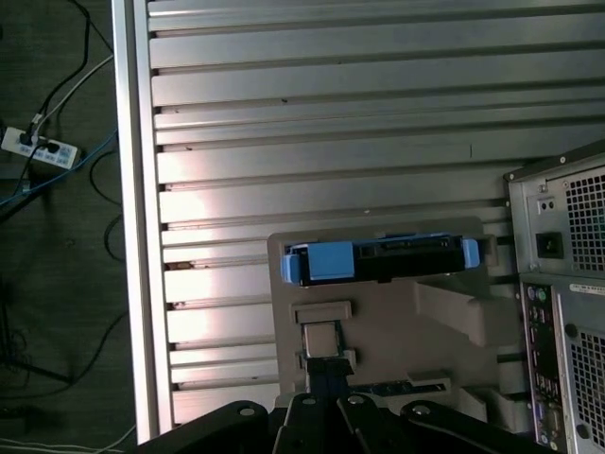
Looking through the camera, the point at x=43, y=366 is about 1137 millimeters away.
Measured in 3D, the distance from the point at x=51, y=129 to the point at x=103, y=119 is 167 millimeters.
The offset in depth of the point at x=51, y=129 relative to the point at x=447, y=48 is 787 millimeters.
